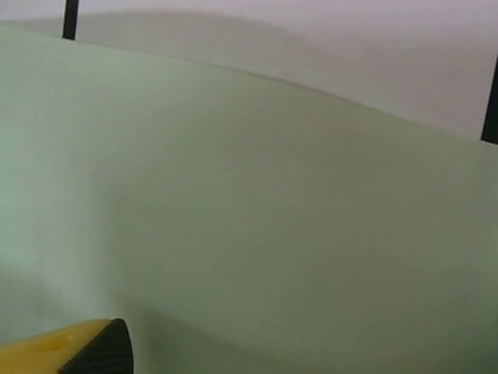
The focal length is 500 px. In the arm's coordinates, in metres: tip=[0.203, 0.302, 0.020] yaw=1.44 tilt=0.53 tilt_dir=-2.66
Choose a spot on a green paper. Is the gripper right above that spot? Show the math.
Green paper: pixel (313, 229)
Where the gripper would land: (332, 321)
Gap right in the image ≈ -0.004 m
Gap up in the image ≈ 0.020 m
Image right, in the arm's axes = (cos(yaw), sin(yaw)) = (cos(1.44), sin(1.44)) = (0.130, 0.991)
Image up, in the arm's axes = (-sin(yaw), cos(yaw)) = (-0.991, 0.130)
Move = gap right × image right + gap up × image up = -0.004 × (0.130, 0.991) + 0.020 × (-0.991, 0.130) = (-0.020, -0.001) m
Target = tip + move = (0.203, 0.302) + (-0.020, -0.001) = (0.183, 0.301) m
Distance to move = √((-0.020)² + (-0.001)²) = 0.02002 m
Lined up (within 0.02 m)? 0.02002 ≥ 0.02, so no
